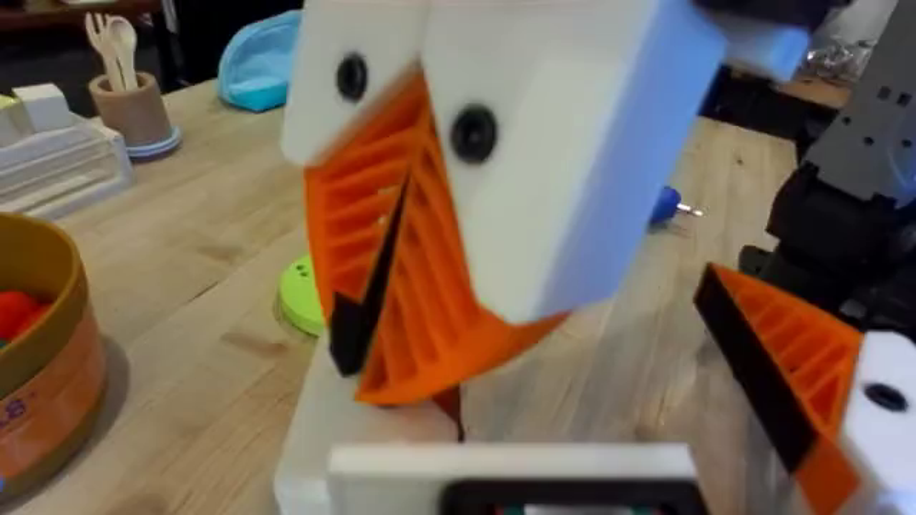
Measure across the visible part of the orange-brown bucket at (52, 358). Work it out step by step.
True span ≈ 12.9 cm
Opposite edges: (52, 226), (52, 474)
Span in pixels = 474 − 226 = 248 px
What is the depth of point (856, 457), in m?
0.124
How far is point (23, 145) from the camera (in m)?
0.426
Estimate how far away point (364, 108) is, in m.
0.134
